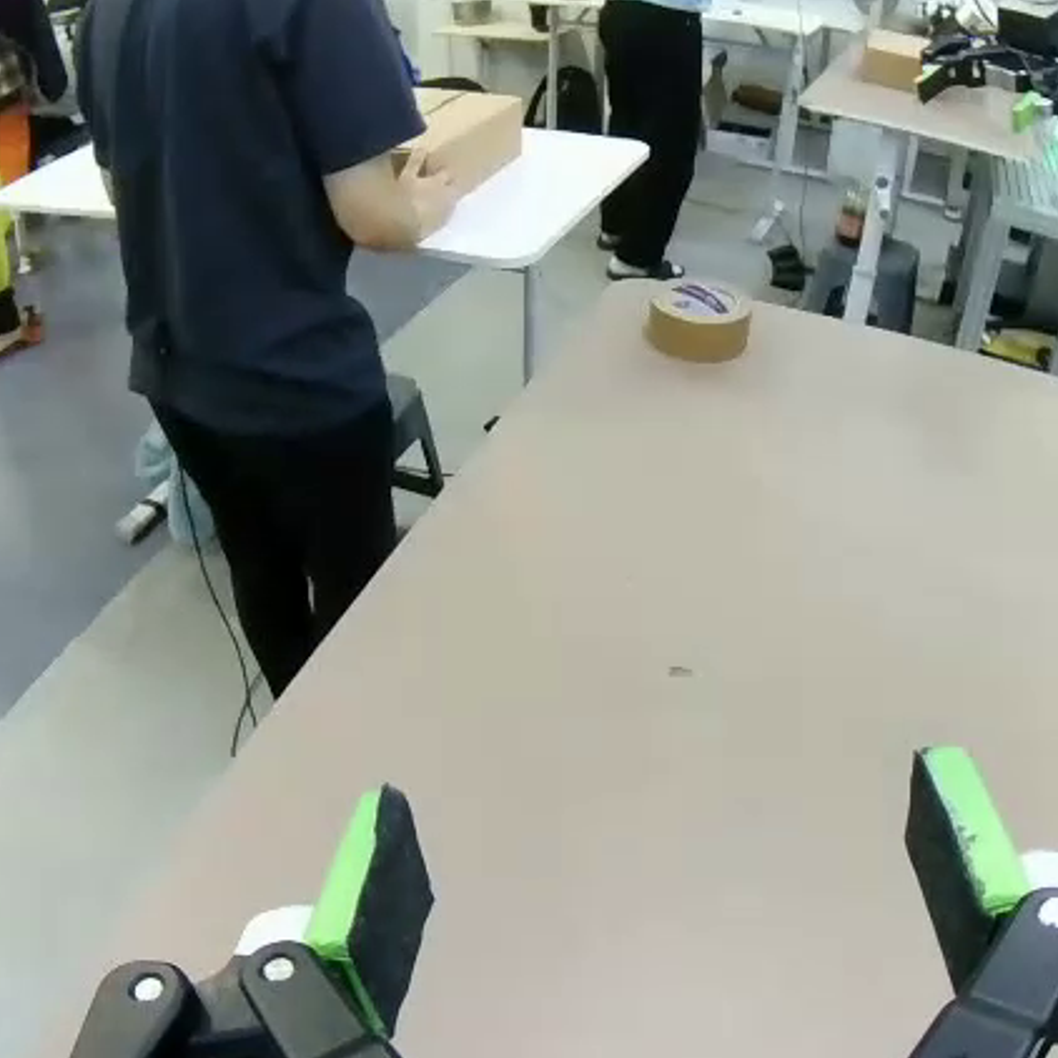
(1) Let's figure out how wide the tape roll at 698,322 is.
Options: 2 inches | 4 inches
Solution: 4 inches
